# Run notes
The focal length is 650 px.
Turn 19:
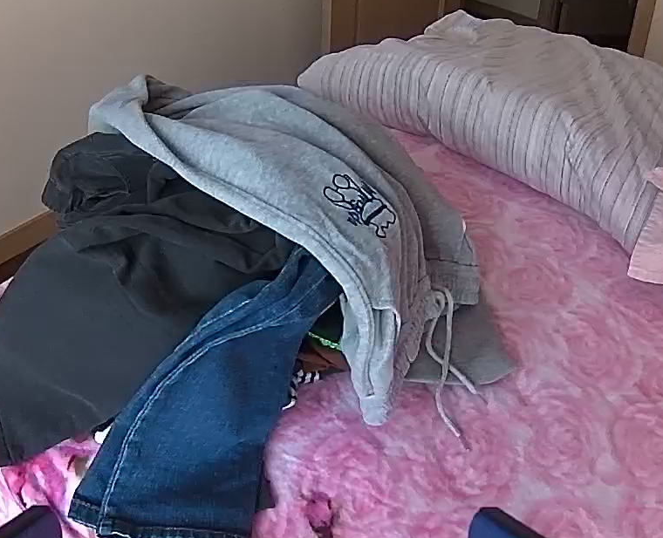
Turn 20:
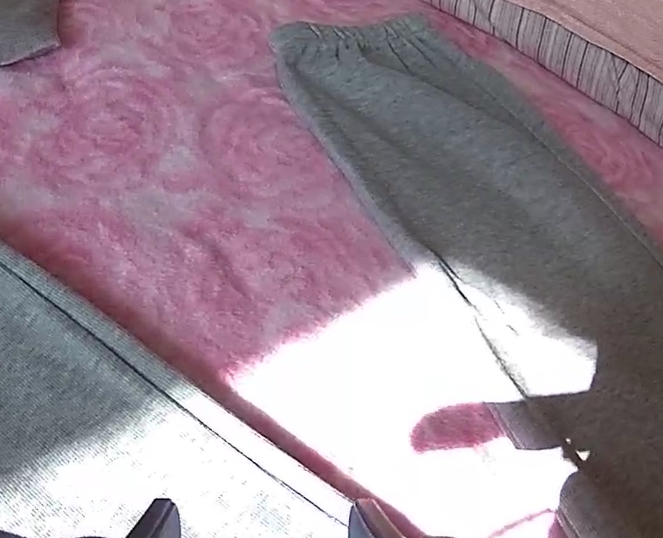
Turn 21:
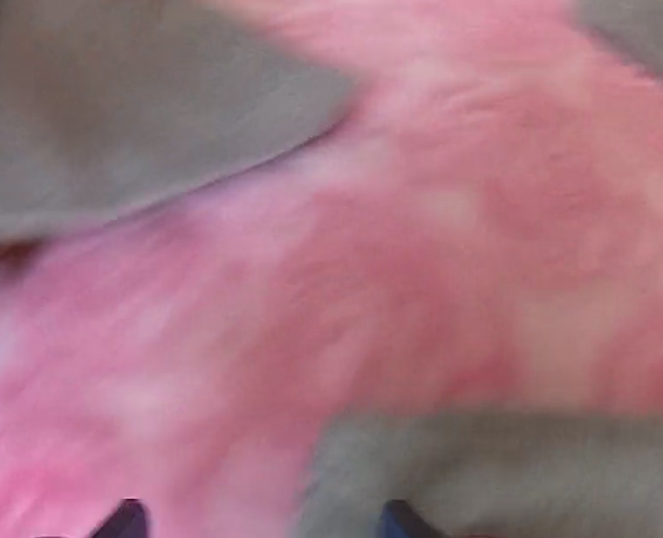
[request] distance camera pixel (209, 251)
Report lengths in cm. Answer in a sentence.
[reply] It's roughly 25.8 cm from the lens.
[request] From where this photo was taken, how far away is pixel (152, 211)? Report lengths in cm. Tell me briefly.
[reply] 27.4 cm from the camera.
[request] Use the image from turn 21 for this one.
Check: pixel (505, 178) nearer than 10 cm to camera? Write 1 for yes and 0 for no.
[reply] 0
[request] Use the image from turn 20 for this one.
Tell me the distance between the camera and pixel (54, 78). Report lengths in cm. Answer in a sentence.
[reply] The camera is 43.5 cm from pixel (54, 78).
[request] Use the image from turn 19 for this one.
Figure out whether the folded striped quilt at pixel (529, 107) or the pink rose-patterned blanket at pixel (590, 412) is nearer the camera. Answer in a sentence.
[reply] The closer one is the pink rose-patterned blanket.
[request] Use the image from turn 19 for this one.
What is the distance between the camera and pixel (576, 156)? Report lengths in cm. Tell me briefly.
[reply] 91.6 cm, roughly.
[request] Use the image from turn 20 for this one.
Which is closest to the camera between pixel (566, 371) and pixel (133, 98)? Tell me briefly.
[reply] Looks like pixel (566, 371).
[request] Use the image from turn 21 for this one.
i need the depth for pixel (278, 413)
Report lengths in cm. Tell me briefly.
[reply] Roughly 20.8 cm.
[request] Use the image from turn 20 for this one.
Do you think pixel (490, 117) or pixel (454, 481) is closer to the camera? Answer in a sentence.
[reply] The nearer one is pixel (454, 481).
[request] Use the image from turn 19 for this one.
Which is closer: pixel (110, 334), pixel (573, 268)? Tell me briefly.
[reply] Should be pixel (110, 334).
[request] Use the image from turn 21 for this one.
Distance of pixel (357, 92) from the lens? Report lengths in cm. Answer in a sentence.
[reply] It's roughly 33.1 cm from the lens.
